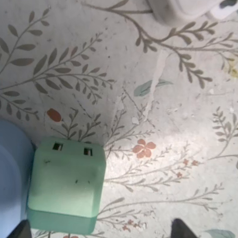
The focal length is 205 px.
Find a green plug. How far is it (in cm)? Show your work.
Pixel: (67, 185)
Edge pixels: (30, 180), (102, 192)
Size in the image = √((102 - 30)² + (192 - 180)²) = 73 px
True size ≈ 4.0 cm
Distance from the camera = focal length · true size / size in the image = 205 · 4.0 / 73 = 11.2 cm
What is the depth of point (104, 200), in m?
0.147
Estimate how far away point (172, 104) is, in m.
0.131
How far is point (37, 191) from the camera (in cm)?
11.3
